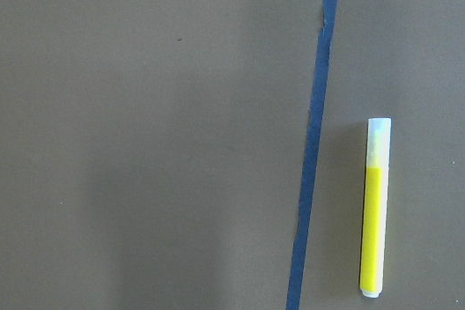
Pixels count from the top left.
The real-world width of the yellow pen seen at x=378, y=125 is close to 1.6 cm.
Along its longest axis, the yellow pen seen at x=378, y=125 measures 13.3 cm.
